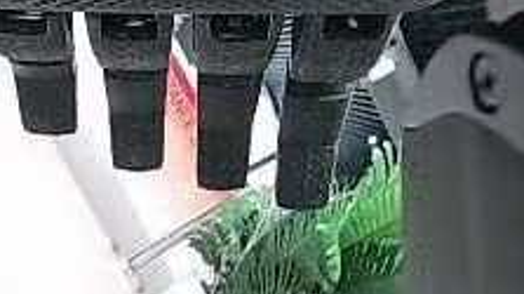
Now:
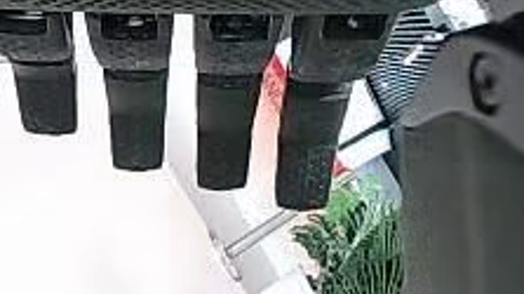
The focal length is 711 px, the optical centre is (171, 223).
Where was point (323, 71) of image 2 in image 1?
on the gripper
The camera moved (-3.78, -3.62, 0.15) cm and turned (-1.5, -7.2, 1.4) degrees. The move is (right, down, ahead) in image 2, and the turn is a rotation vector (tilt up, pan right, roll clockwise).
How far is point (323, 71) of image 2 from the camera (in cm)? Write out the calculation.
In image 1: it moves with the camera, so can't triangulate
Depth by eye ≈ 13.0 cm
